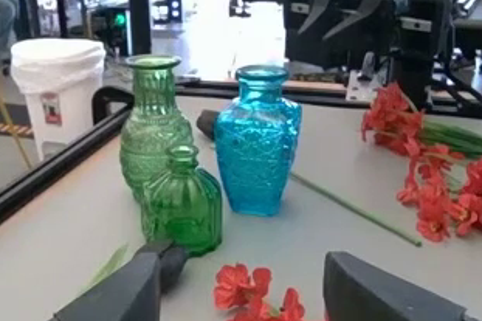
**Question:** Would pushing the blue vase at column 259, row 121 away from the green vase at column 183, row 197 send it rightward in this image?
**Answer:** yes

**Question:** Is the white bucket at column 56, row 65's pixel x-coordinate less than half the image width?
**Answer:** yes

